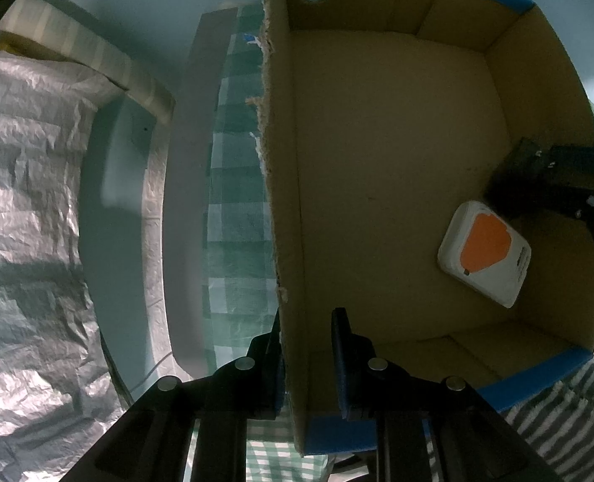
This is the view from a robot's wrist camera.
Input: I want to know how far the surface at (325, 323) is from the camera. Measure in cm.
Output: about 19.2 centimetres
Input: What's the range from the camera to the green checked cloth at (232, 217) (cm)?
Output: about 20.1 centimetres
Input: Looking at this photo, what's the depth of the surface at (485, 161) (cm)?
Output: about 18.0 centimetres
